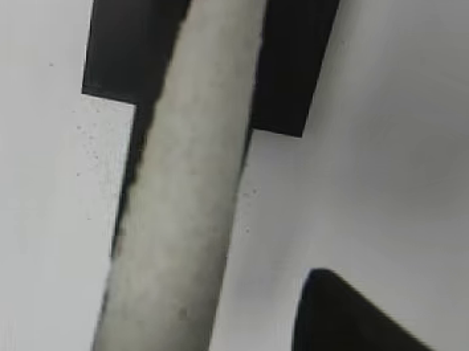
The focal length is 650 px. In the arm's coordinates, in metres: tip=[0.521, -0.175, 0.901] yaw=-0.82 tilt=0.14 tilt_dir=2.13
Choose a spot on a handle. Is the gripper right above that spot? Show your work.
Handle: at (184, 201)
Spot straight below the gripper: (140, 326)
Error right in the picture ≈ 0.009 m
Error up in the picture ≈ 0.034 m
Picture right, in the arm's axes = (cos(yaw), sin(yaw)) = (cos(-0.82), sin(-0.82)) = (0.682, -0.731)
Picture up, in the arm's axes = (-sin(yaw), cos(yaw)) = (0.731, 0.682)
Move = error right × picture right + error up × picture up = 0.009 × (0.682, -0.731) + 0.034 × (0.731, 0.682) = (0.031, 0.017) m
Goal = tip + move = (0.521, -0.175) + (0.031, 0.017) = (0.552, -0.158) m
Distance to move = √(0.031² + 0.017²) = 0.035 m
Lined up (within 0.02 m)? 0.035 ≥ 0.02, so no
